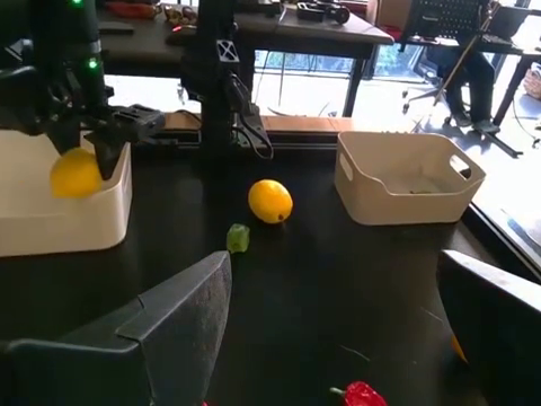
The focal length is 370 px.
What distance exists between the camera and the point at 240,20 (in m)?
0.83

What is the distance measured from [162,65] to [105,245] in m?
0.54

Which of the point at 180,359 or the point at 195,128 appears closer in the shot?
the point at 180,359

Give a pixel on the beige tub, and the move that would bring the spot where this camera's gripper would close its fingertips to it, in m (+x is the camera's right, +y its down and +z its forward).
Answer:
(407, 178), offset (0.209, -0.059, 0.488)

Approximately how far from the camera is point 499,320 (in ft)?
0.24

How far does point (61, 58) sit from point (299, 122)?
0.46 m

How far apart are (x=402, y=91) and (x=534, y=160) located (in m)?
1.24

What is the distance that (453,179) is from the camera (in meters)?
0.54

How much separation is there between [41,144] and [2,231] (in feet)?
0.41

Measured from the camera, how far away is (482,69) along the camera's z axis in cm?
260.2

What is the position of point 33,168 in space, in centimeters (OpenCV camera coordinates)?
(-28.7, -4.2, 47.3)

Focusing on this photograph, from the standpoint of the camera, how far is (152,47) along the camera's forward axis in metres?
0.85

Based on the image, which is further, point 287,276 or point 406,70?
point 406,70

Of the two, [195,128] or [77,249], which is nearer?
[77,249]

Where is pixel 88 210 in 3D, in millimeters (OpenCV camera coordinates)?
(-181, 7, 386)

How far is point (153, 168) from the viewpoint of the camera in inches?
22.41

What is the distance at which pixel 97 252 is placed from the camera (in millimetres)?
424

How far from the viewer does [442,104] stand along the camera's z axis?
3082 mm
